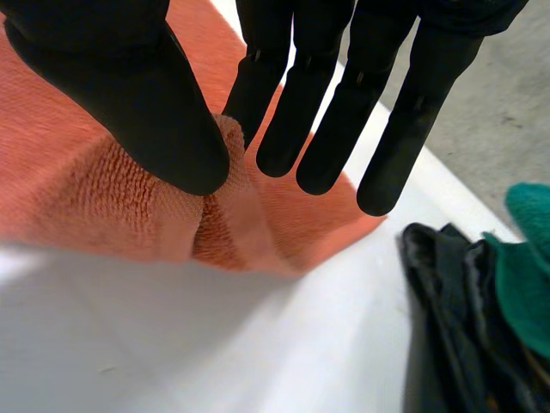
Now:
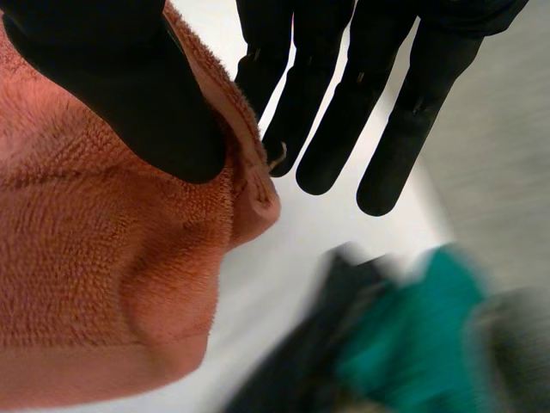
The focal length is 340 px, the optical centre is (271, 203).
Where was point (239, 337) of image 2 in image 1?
[369, 376]
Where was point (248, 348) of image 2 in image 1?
[386, 386]
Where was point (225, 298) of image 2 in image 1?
[332, 332]
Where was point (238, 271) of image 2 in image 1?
[329, 293]
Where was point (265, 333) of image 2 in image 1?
[392, 357]
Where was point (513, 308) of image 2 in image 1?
out of view
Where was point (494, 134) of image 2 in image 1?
[484, 68]
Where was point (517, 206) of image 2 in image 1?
[534, 129]
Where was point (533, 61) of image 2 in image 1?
out of view
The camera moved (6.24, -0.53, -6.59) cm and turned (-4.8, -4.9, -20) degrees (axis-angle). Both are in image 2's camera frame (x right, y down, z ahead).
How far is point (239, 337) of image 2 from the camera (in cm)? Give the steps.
Same point in image 1: (369, 376)
Lens distortion: small
Corrected for the turn = (369, 376) rotated by (4.8, 4.9, 20) degrees = (336, 372)
Shift in x = 336 − 239 = 97 px
Pixels from centre = 336 − 271 = 65 px
Depth = (focal length × move right − pixels from centre × move ahead) ÷ shift = (340 × 6.24 − 65 × (-6.59)) ÷ 97 = (2121.6 − (-428.35)) ÷ 97 = 2549.95 ÷ 97 = 26.3 cm
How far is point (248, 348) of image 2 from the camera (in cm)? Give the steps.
Same point in image 1: (386, 386)
Lens distortion: small
Corrected for the turn = (386, 386) rotated by (4.8, 4.9, 20) degrees = (349, 387)
Shift in x = 349 − 248 = 101 px
Pixels from centre = 349 − 271 = 78 px
Depth = (focal length × move right − pixels from centre × move ahead) ÷ shift = (340 × 6.24 − 78 × (-6.59)) ÷ 101 = (2121.6 − (-514.02)) ÷ 101 = 2635.62 ÷ 101 = 26.1 cm
